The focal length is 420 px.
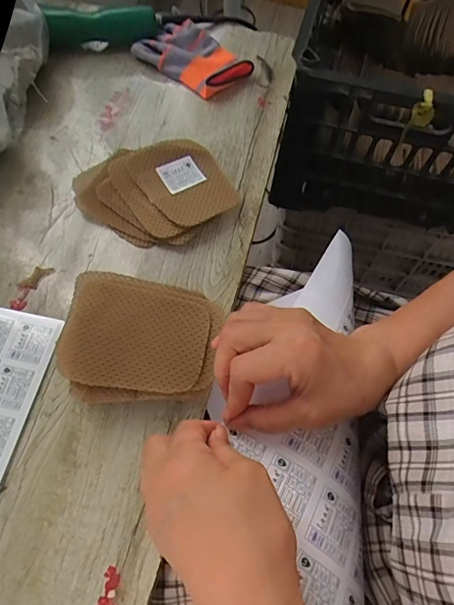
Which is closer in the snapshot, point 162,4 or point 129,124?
point 129,124

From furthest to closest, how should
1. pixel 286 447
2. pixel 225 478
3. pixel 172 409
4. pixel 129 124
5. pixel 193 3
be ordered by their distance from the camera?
pixel 193 3
pixel 129 124
pixel 172 409
pixel 286 447
pixel 225 478

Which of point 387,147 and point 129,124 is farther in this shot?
point 387,147

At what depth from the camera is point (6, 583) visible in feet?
1.101

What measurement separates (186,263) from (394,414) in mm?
263

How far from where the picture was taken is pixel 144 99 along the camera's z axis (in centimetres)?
54.9

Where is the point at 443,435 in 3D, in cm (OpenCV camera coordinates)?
(12.1, 7.5, 23.4)

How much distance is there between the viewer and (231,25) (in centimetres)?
59.6

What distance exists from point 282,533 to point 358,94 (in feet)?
1.657

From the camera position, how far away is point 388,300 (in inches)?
17.59

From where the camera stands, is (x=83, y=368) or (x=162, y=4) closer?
(x=83, y=368)

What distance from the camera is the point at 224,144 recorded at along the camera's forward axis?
510 millimetres

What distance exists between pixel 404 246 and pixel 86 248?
0.632 m

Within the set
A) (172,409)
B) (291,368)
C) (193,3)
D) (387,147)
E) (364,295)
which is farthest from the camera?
(193,3)

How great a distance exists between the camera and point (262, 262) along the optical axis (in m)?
1.062

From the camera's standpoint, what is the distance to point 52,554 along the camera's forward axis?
34.2 cm

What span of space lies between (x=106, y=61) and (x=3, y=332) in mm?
409

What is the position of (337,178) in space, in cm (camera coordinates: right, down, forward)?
(17.9, -20.0, 67.2)

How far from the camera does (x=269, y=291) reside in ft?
1.478

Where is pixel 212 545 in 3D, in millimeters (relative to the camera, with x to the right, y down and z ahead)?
(-7, 122, 209)

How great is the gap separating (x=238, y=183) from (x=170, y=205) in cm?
8.8

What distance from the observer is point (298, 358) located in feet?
0.845
